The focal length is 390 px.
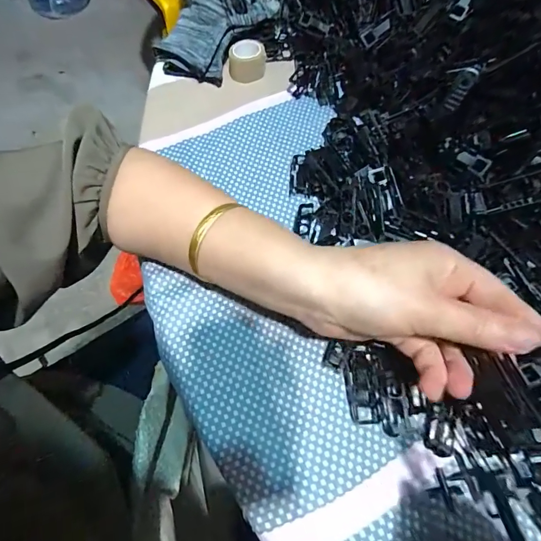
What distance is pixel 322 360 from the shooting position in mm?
283

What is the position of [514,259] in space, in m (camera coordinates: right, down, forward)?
(0.171, -0.009, 0.298)

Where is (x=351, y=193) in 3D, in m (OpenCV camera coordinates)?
(0.062, -0.061, 0.309)

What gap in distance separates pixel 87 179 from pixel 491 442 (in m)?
0.308

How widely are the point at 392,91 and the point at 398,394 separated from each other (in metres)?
0.258

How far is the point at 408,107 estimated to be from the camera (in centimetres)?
33.7

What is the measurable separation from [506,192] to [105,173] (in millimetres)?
292

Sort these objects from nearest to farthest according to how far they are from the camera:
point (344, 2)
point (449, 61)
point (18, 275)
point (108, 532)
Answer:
1. point (18, 275)
2. point (108, 532)
3. point (449, 61)
4. point (344, 2)

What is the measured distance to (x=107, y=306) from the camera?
1080 mm

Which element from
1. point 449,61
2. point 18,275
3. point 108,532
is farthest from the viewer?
point 449,61

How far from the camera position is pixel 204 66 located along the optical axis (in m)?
0.383

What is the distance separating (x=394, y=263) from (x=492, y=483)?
158 mm

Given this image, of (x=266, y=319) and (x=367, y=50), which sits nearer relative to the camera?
(x=266, y=319)

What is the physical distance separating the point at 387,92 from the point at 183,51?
213mm

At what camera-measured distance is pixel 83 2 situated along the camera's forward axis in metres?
1.834

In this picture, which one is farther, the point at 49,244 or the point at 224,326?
the point at 224,326

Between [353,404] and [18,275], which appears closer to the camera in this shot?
[18,275]

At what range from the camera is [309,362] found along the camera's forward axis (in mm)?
281

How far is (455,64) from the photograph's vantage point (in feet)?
1.089

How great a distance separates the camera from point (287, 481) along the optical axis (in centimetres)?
24.9

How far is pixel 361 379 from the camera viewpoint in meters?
0.279

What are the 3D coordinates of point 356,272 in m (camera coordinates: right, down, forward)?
(0.041, 0.001, 0.198)

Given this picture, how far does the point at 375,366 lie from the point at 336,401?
1.45 inches
